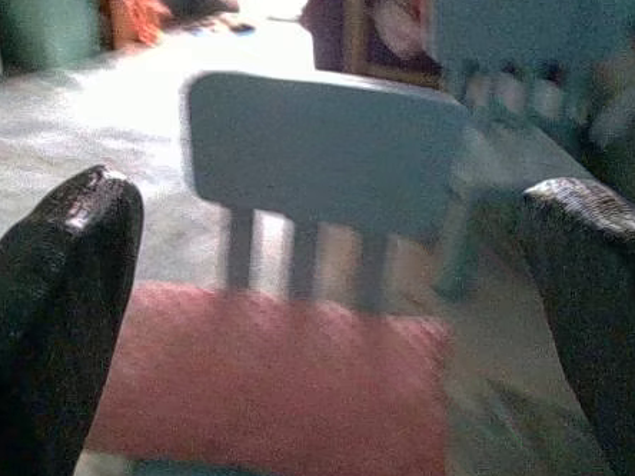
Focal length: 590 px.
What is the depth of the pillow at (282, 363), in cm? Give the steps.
Physical size ≈ 21.2 cm
Endpoints: (265, 473), (293, 302)
Size in the image = √((293 − 265)² + (473 − 302)²) = 173 px
Depth = focal length × physical size / size in the image = 590 × 21.2 / 173 = 72.3 cm
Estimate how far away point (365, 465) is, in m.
0.62
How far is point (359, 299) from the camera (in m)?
0.81
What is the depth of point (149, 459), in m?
0.65
